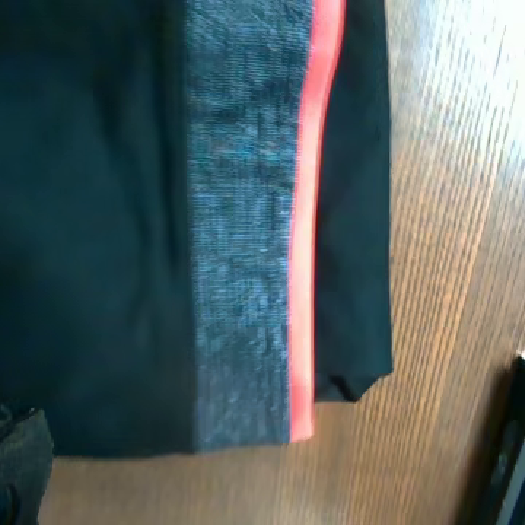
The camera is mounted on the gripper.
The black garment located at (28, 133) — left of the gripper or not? yes
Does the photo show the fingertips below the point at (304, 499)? no
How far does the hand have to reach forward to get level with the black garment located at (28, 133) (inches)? approximately 4.6 in
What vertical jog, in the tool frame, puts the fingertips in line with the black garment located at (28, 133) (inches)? up by 1.6 in
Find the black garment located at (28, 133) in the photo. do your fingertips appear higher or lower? lower
